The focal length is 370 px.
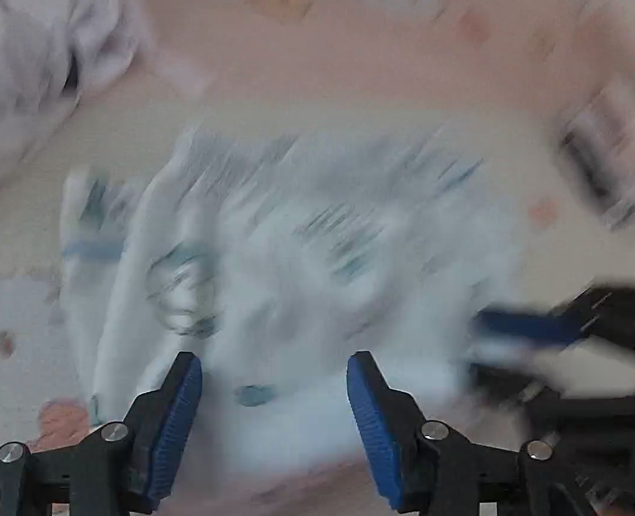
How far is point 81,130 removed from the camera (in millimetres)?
184

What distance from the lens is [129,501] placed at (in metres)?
0.057

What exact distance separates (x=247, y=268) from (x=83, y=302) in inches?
2.88

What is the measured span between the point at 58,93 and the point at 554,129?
61.1 centimetres

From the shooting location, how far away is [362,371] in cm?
10.8

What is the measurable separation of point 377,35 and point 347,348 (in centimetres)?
36.5

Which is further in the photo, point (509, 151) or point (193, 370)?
point (509, 151)

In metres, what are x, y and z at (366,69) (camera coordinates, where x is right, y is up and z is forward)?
(0.051, 0.180, 0.320)

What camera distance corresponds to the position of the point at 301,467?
125 millimetres

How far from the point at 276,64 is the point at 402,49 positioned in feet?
0.604

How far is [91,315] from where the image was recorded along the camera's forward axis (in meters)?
0.130

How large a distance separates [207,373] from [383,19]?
1.422ft

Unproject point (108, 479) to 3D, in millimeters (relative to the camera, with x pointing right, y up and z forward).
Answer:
(-41, -45, 55)

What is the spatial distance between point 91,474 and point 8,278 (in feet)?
0.427

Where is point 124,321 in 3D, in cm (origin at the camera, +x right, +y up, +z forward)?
(-7.2, -2.4, 12.4)

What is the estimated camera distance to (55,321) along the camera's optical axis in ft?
0.428

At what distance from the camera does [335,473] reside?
0.137 metres

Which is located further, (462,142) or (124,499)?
(462,142)

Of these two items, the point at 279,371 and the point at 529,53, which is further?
the point at 529,53

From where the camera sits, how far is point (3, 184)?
0.488 feet

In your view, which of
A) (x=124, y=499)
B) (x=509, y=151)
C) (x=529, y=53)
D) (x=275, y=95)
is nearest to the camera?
(x=124, y=499)

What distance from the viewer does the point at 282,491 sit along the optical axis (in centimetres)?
12.5

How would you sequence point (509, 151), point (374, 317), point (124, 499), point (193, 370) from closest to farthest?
point (124, 499), point (193, 370), point (374, 317), point (509, 151)
